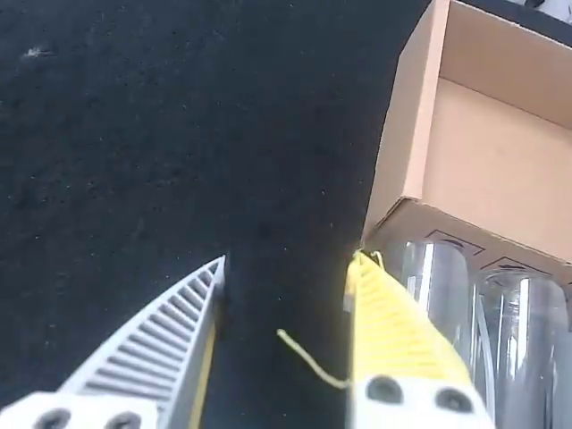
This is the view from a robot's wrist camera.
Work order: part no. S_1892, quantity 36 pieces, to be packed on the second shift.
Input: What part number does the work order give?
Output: The part number is S_1892.
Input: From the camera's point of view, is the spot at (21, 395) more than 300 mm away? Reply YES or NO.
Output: NO
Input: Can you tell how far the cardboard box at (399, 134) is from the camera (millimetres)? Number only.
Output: 210
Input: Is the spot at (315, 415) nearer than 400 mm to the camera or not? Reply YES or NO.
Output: YES
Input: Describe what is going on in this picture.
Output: A gripper with two ribbed, pointed fingers, one grey and one yellow, reaches over a dark surface. To the right there is an open container with clear, rounded objects next to it. A thin yellow strand shows between the fingers.
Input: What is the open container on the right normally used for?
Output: It is normally used for holding, storing or shipping things.
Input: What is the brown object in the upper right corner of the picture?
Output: It is an open cardboard box.
